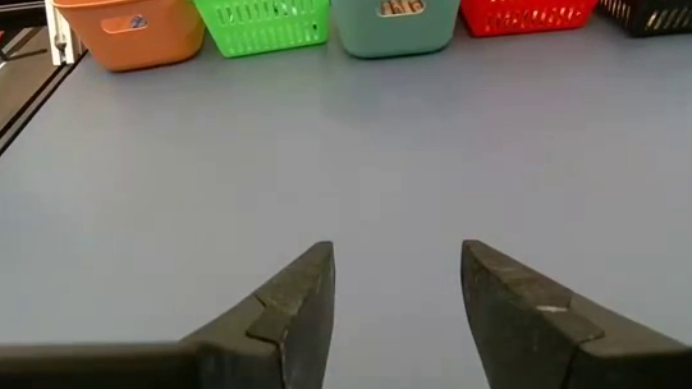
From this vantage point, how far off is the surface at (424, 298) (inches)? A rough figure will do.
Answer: Around 7 in.
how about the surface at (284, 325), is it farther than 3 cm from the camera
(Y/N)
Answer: Y
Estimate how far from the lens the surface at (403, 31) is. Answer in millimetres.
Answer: Somewhere near 305 mm.
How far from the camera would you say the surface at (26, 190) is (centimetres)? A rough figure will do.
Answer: The depth is 26 cm.
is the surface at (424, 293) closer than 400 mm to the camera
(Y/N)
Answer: Y
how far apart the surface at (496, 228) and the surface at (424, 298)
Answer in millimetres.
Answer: Somewhere around 53 mm.
